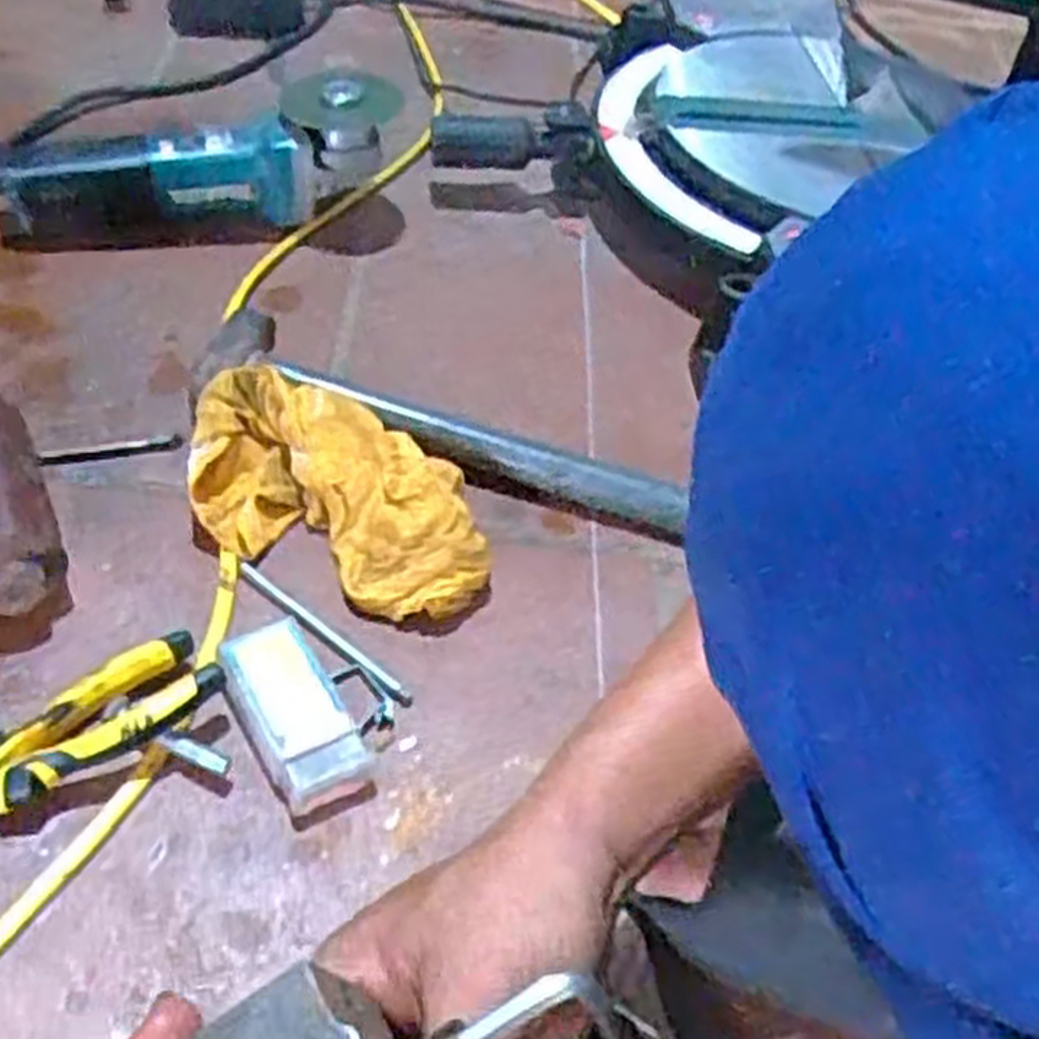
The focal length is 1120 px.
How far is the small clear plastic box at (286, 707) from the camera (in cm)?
54.1
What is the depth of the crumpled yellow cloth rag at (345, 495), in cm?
62.8
